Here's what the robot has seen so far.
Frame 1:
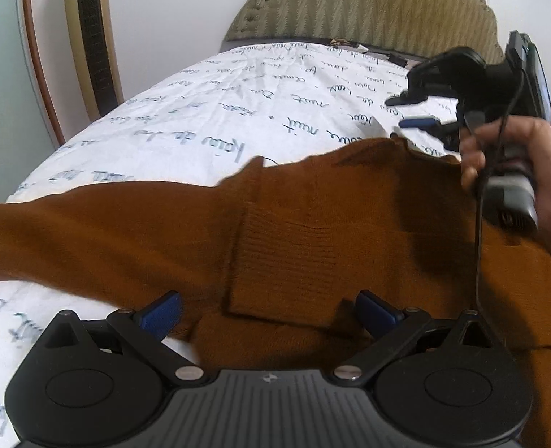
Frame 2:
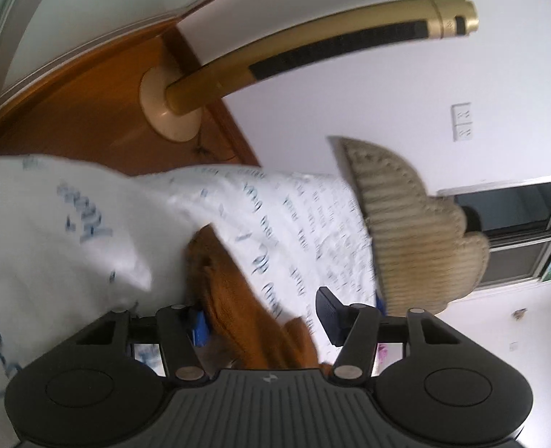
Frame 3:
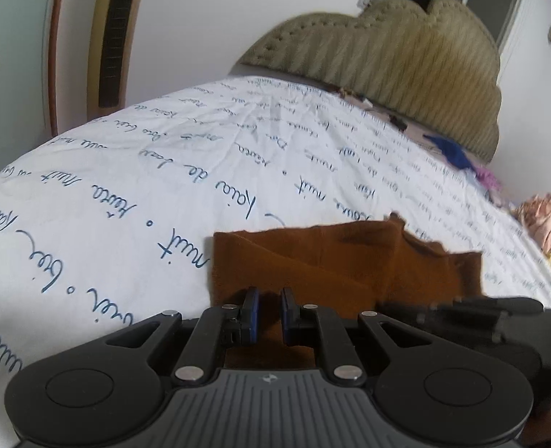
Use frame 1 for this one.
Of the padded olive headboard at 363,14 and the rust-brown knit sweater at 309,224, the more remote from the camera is the padded olive headboard.
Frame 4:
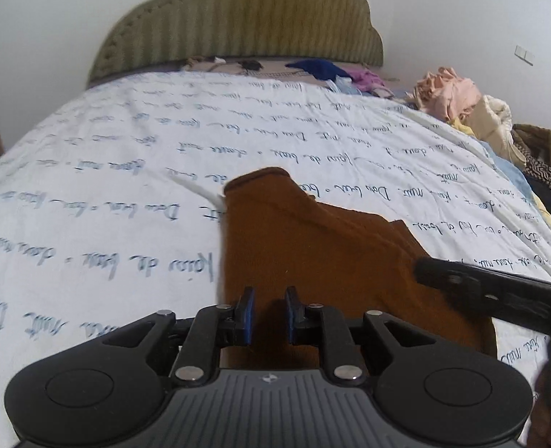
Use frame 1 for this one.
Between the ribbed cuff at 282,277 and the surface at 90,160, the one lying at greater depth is the surface at 90,160.
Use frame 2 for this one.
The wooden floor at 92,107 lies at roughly 53.7 centimeters from the camera.
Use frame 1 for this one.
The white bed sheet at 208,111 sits 25.8 centimeters from the camera.
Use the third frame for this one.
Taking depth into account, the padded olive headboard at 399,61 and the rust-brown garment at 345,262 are 118.1 centimeters apart.
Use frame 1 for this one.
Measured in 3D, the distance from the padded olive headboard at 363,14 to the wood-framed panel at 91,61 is 102.3 centimeters.
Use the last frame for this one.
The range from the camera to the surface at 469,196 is 38.1 centimeters.
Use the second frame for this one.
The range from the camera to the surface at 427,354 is 6.1 centimeters.
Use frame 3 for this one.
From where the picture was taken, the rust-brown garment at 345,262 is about 21.1 centimeters away.
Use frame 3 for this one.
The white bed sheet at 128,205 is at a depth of 17.3 centimeters.
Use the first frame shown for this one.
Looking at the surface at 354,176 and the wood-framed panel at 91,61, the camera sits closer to the surface at 354,176.
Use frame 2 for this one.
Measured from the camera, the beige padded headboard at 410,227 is 129.1 centimeters away.
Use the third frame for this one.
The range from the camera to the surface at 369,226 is 23.6 centimeters.
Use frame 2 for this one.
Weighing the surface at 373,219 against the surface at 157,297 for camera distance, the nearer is the surface at 157,297.
